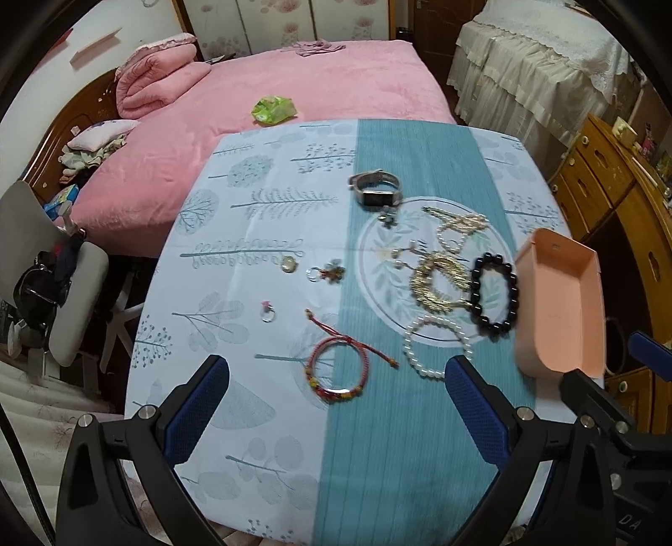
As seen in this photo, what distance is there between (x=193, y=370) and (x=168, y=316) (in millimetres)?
87

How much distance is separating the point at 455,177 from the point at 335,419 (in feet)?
1.21

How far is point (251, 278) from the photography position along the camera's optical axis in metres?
0.30

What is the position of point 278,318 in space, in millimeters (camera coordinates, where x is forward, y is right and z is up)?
(275, -61, -37)

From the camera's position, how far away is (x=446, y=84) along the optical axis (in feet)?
5.73

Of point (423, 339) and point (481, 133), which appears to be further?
point (481, 133)

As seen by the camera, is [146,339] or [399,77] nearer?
[146,339]

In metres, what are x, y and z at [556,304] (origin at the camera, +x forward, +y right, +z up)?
(0.240, 0.285, -0.025)

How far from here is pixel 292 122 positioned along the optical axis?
2.188 ft

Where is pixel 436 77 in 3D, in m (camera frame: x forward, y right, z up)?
(1.827, 1.031, 2.098)

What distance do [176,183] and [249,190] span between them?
1.529 feet

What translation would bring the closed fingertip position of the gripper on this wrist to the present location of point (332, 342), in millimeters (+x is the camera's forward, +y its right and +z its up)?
(128, -2, -23)

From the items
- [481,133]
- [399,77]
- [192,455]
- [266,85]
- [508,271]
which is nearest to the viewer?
[192,455]

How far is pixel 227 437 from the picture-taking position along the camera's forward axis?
223 mm

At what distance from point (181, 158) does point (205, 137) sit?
0.11 metres

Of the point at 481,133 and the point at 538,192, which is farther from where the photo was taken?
the point at 481,133

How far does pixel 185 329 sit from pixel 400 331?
25.5cm

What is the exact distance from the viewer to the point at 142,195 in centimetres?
64.8

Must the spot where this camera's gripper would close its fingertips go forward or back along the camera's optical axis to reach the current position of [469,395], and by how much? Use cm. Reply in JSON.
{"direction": "back", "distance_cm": 4.7}

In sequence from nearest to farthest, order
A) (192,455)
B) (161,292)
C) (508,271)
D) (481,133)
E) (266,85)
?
(192,455) → (508,271) → (161,292) → (481,133) → (266,85)

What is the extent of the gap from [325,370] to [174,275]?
249 millimetres

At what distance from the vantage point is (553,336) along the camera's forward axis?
0.738 feet

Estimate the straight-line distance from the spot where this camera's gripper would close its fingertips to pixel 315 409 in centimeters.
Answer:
13.3

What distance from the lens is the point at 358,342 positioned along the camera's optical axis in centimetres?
25.3

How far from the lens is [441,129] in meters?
0.40

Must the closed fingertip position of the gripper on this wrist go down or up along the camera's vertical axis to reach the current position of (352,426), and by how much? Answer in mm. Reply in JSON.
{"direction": "down", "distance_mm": 100}

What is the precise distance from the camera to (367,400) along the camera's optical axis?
230mm
